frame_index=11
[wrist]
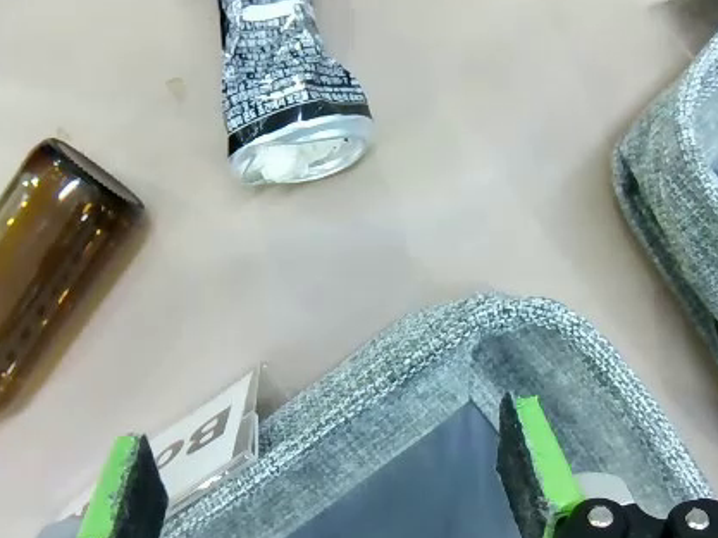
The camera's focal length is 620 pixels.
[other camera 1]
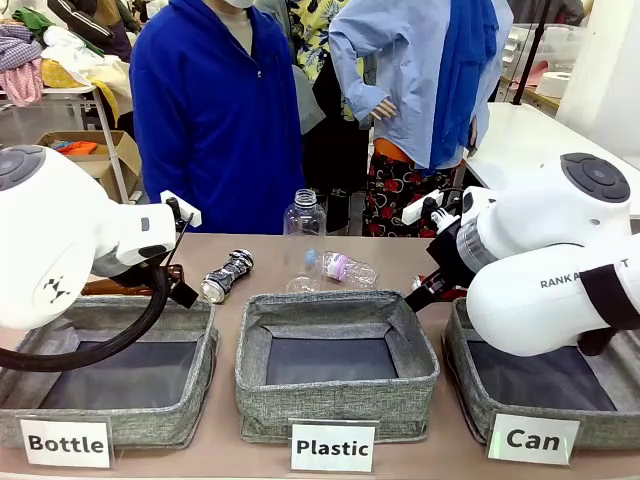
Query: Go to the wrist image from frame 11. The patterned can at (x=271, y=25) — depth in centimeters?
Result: about 21.1 cm
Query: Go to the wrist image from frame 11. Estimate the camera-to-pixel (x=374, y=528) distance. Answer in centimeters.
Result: about 23.5 cm
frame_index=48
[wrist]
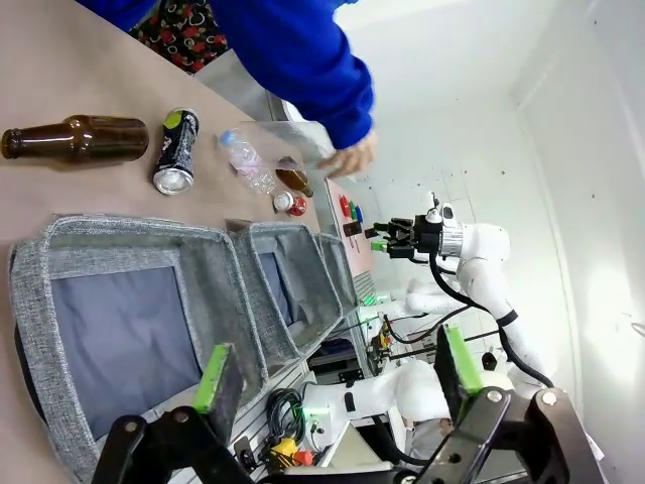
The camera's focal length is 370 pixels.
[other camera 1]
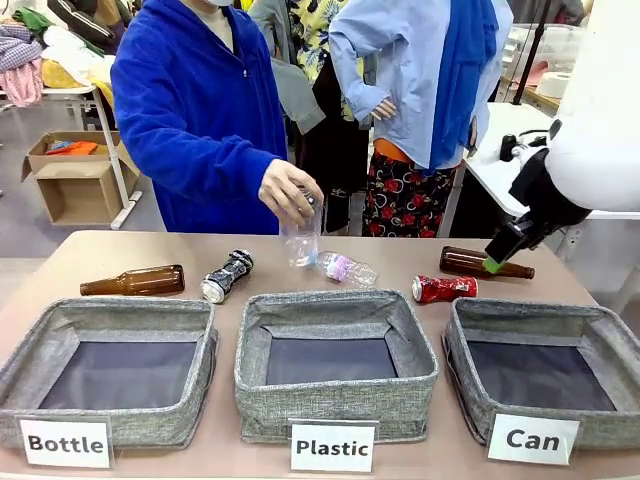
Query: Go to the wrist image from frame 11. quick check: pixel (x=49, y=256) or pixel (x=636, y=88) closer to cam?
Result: pixel (x=49, y=256)
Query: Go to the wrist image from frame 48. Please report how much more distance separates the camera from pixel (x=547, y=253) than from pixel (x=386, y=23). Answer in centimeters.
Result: about 114.6 cm
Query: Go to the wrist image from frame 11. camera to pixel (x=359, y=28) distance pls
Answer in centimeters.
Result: about 25.8 cm
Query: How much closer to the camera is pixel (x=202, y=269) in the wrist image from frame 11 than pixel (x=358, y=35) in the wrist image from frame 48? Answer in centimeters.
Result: 169.6 cm
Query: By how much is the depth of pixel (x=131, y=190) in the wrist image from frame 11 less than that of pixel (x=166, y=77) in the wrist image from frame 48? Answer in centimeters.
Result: 28.2 cm
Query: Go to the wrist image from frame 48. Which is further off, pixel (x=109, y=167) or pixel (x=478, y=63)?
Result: pixel (x=478, y=63)
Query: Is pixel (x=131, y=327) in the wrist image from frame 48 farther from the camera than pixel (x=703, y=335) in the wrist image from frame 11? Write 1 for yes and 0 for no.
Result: 1
